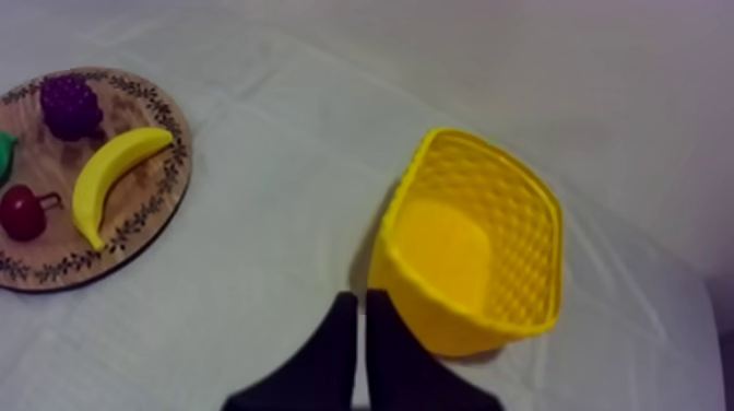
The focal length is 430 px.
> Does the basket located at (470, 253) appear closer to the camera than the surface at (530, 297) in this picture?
No.
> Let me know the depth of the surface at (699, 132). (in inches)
21.0 inches.
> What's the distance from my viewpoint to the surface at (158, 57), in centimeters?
49.8 centimeters.
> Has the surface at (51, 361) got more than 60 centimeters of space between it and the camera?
No.
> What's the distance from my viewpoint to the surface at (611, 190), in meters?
0.645 meters.
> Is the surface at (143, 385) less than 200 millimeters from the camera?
No.
